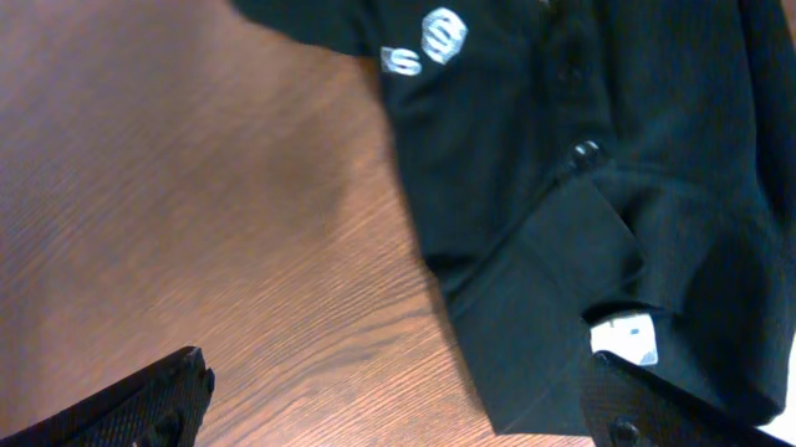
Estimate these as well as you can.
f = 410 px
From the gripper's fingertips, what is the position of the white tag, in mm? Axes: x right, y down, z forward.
(117, 23, 110)
